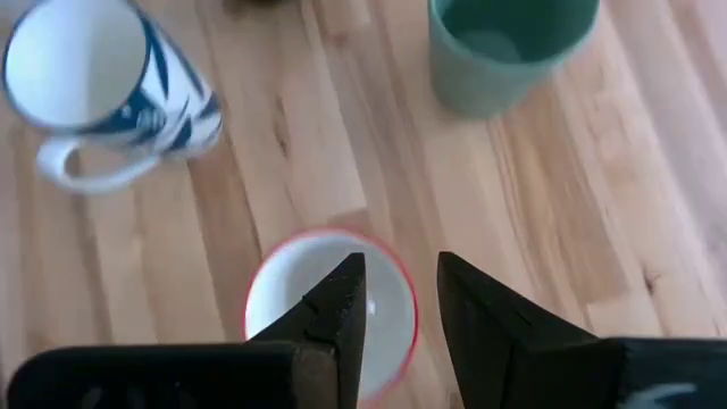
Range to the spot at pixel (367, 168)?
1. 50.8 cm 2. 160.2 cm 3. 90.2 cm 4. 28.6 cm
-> 4. 28.6 cm
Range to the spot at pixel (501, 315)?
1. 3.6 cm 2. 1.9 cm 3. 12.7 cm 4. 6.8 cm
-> 4. 6.8 cm
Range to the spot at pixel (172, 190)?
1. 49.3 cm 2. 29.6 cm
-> 2. 29.6 cm
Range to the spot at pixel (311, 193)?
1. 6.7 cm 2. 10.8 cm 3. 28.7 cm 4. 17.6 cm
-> 3. 28.7 cm
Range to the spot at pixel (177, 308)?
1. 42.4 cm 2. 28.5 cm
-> 2. 28.5 cm
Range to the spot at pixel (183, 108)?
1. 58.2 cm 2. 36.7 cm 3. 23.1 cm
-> 3. 23.1 cm
